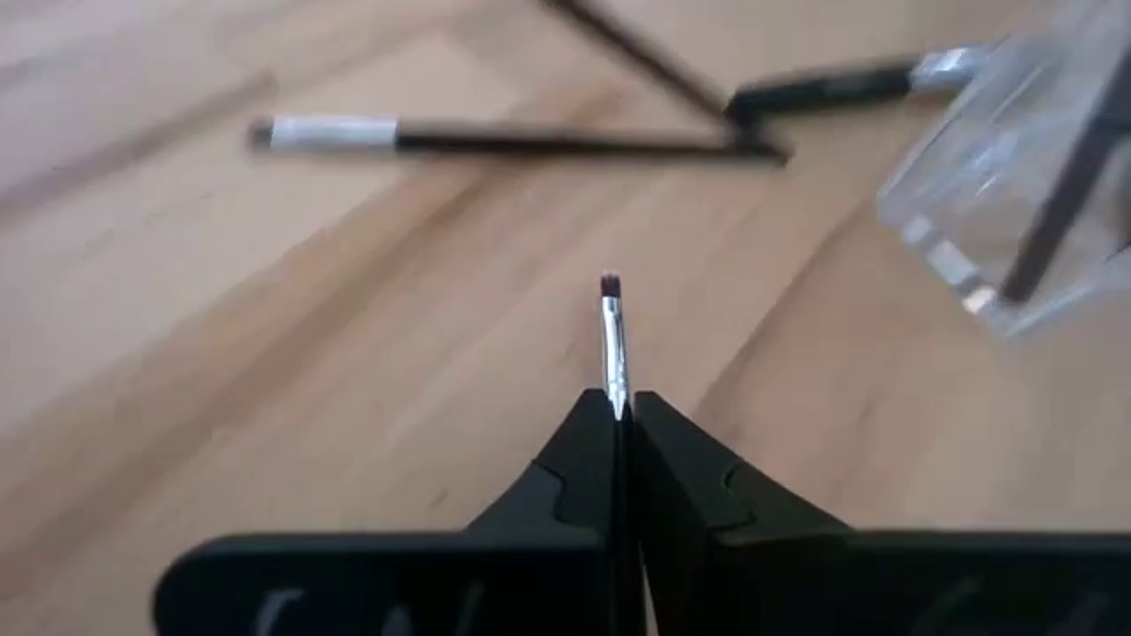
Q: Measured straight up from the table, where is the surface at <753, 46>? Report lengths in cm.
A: 0.0
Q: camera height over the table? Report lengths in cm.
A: 11.8
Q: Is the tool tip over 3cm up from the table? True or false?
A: False
